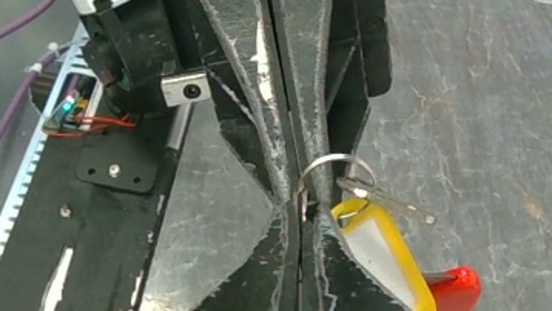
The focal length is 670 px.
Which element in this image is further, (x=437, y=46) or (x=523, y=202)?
(x=437, y=46)

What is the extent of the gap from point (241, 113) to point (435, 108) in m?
0.480

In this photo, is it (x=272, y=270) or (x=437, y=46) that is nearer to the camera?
(x=272, y=270)

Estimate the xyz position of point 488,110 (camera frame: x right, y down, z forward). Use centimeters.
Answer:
(21.6, -4.6, 66.5)

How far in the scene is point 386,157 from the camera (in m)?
0.630

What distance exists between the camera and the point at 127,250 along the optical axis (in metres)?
0.563

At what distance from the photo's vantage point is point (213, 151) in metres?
0.615

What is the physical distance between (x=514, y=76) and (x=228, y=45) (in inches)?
22.83

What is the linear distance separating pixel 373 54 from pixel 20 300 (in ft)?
1.375

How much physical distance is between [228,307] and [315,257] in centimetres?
2.4

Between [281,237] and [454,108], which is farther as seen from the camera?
[454,108]

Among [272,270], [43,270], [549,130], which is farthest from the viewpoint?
[549,130]

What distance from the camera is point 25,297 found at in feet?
1.762

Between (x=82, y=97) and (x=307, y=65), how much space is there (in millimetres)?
494

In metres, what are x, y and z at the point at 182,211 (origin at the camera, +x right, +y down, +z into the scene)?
(-0.080, 0.049, 0.586)

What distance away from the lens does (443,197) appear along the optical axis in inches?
24.21

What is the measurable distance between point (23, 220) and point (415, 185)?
34.5cm

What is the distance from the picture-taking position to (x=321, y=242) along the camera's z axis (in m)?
0.117

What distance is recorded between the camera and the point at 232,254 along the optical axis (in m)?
0.571

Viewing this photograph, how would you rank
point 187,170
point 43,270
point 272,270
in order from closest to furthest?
point 272,270 → point 43,270 → point 187,170

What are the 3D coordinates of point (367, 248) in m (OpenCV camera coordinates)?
(0.022, 0.022, 0.160)

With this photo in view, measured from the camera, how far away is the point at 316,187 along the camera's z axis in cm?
15.8

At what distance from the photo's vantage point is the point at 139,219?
57.6 centimetres
